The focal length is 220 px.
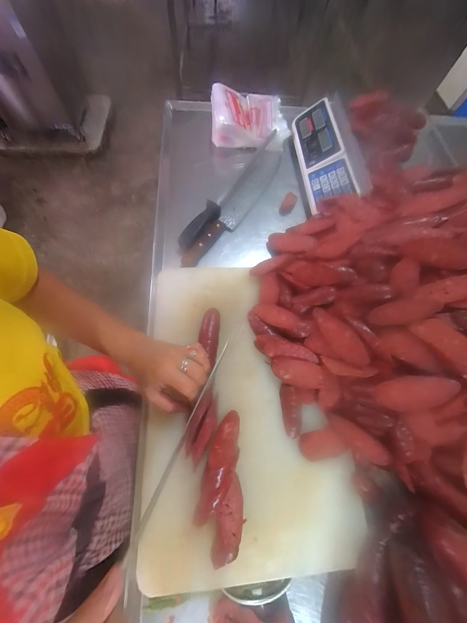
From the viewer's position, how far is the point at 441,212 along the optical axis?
1.125 ft

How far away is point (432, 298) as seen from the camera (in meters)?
0.299

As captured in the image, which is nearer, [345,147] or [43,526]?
[43,526]

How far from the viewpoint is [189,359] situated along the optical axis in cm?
29.0

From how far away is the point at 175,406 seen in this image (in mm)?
294

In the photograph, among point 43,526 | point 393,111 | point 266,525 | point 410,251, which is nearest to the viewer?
point 43,526

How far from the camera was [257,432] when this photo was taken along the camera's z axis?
0.328 m

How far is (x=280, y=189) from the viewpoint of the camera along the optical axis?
1.744ft

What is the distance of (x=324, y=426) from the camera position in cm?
32.8

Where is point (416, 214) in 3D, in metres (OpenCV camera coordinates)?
(0.294, -0.156, 0.357)

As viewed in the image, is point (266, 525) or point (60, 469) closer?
point (60, 469)

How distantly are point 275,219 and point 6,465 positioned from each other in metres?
0.535

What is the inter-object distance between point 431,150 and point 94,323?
54.12 inches

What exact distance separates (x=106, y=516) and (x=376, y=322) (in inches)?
16.39

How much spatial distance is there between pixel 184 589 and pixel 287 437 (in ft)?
0.681

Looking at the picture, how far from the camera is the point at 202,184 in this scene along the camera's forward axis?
57.9 cm

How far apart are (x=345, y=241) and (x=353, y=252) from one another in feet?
0.099

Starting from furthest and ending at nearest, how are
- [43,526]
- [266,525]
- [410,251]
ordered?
[410,251]
[266,525]
[43,526]

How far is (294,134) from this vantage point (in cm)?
59.3

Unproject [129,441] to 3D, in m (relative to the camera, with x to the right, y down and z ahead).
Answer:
(-0.157, 0.197, 0.335)

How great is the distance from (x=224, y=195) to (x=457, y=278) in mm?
429

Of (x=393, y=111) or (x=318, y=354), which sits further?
(x=393, y=111)

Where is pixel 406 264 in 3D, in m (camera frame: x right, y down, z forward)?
(0.254, -0.069, 0.327)
